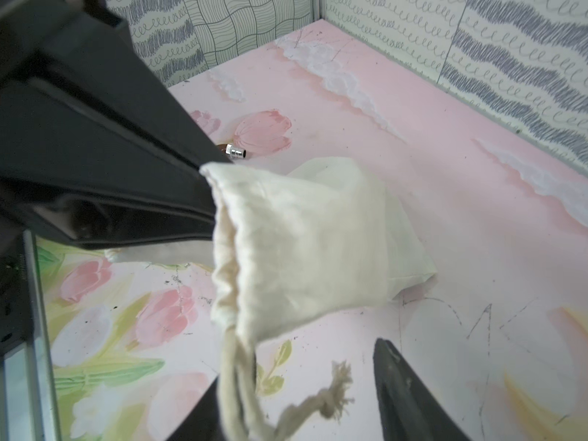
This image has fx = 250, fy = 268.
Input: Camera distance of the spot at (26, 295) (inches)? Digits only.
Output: 13.6
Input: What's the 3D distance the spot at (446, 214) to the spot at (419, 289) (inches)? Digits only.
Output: 4.5
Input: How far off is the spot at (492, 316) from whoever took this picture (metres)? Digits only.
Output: 0.267
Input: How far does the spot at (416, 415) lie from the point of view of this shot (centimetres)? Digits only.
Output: 6.1
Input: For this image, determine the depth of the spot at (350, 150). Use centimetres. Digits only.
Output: 41.1
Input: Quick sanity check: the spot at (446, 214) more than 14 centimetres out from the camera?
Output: Yes
